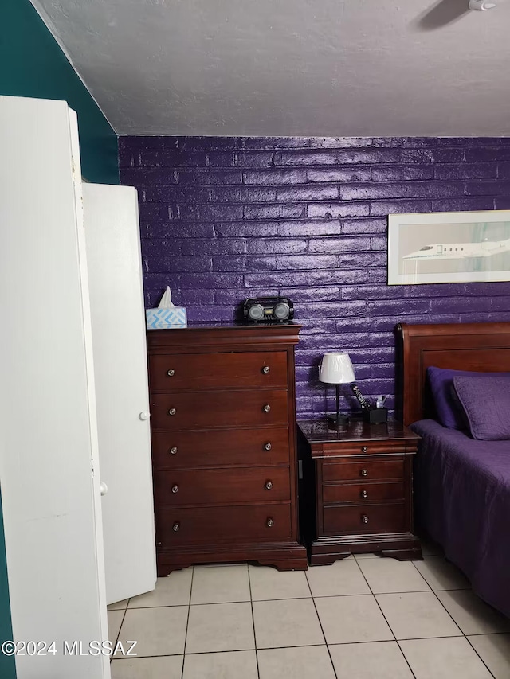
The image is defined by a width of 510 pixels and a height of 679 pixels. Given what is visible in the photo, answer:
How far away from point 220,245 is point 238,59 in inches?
49.7

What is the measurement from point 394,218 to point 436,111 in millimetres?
669

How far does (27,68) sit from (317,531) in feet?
8.23

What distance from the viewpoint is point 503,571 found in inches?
86.4

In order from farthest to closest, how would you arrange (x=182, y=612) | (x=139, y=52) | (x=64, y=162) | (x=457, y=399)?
(x=457, y=399) → (x=182, y=612) → (x=139, y=52) → (x=64, y=162)

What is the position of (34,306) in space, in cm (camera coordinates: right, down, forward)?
(-55, -8, 133)

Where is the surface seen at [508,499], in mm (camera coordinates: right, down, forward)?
(1049, 662, 2207)

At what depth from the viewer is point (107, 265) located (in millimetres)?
2463

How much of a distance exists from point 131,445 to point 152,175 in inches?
64.2

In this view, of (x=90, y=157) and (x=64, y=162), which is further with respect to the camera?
(x=90, y=157)

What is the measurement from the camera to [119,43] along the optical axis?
2014 millimetres

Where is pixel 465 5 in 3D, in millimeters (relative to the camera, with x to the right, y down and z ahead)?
(711, -1126, 1800)

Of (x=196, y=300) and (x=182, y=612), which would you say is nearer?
(x=182, y=612)

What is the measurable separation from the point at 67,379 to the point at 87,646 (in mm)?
706

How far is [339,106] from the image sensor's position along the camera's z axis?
2740 millimetres

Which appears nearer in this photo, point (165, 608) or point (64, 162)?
point (64, 162)

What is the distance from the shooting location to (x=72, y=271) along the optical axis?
4.40ft

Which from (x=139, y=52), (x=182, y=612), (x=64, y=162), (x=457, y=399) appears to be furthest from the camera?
(x=457, y=399)

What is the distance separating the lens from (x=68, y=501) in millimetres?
1375

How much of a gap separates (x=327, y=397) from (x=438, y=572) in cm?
116

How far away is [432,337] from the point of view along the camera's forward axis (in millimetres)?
3309

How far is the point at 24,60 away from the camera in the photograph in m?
1.66

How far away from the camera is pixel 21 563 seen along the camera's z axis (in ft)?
4.51
